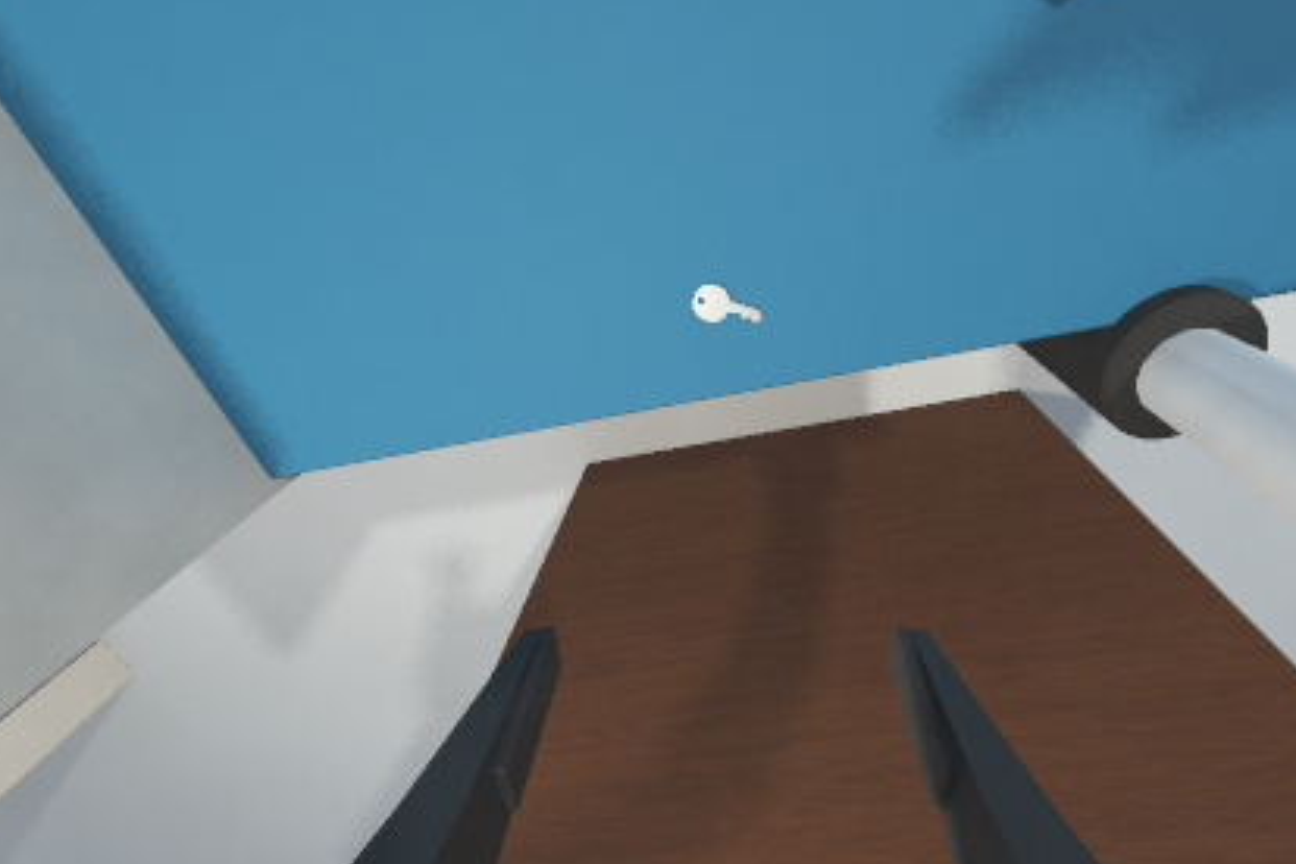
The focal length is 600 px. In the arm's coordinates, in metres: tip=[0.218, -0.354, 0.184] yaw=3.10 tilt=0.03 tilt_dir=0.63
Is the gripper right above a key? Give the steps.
Key: at (721, 305)
Where the gripper would land: (738, 302)
Error right in the image ≈ -0.009 m
Error up in the image ≈ -0.001 m
Image right, in the arm's axes = (cos(yaw), sin(yaw)) = (cos(3.10), sin(3.10)) = (-0.999, 0.042)
Image up, in the arm's axes = (-sin(yaw), cos(yaw)) = (-0.042, -0.999)
Move = error right × image right + error up × image up = -0.009 × (-0.999, 0.042) + (-0.001) × (-0.042, -0.999) = (0.009, 0.001) m
New position = tip + move = (0.218, -0.354) + (0.009, 0.001) = (0.227, -0.353) m
Distance to move = √(0.009² + 0.001²) = 0.009 m
Lined up (within 0.02 m)? 0.009 < 0.02, so yes
